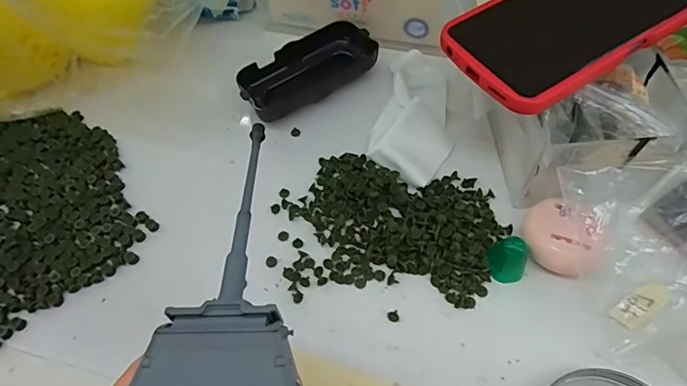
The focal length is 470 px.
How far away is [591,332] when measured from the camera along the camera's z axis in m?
0.264

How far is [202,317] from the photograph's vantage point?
182mm

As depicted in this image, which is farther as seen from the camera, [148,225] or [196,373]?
[148,225]

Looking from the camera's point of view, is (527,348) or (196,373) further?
(527,348)

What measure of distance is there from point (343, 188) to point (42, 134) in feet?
0.788

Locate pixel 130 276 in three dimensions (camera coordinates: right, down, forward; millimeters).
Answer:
(-139, 54, 303)

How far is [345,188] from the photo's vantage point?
0.316 metres

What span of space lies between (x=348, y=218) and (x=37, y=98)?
0.899ft

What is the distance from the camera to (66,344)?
280 millimetres

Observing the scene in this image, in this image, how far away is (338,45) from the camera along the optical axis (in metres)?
0.386

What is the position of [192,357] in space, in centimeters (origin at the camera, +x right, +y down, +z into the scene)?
(-5.6, 6.1, 17.3)

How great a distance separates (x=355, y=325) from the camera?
0.278 m

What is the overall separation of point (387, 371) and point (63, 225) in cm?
23.5

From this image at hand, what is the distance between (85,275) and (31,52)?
0.182 metres

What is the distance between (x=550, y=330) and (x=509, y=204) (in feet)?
0.281

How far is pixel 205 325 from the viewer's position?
179mm

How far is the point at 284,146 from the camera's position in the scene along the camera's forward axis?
350 millimetres

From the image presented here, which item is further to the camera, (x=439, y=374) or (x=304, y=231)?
(x=304, y=231)

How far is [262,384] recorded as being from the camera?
0.166 metres

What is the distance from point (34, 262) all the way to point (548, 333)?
32.3 centimetres

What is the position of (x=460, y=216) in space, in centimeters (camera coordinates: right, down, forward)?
(7.5, 1.5, 29.9)

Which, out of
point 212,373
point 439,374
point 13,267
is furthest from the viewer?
point 13,267

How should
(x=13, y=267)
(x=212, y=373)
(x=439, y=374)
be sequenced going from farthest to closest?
(x=13, y=267) > (x=439, y=374) > (x=212, y=373)
